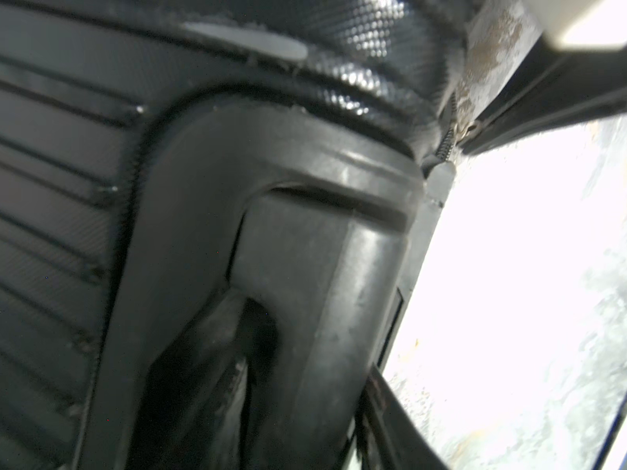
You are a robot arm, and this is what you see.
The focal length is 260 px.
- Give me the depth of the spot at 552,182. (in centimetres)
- around 23.1 centimetres
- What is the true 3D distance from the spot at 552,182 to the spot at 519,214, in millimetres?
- around 35 millimetres
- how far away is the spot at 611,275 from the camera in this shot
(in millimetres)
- around 230 millimetres
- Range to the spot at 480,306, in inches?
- around 9.8 inches
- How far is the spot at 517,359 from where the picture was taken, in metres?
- around 0.249 metres
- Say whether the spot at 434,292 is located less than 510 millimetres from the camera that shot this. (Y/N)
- Y
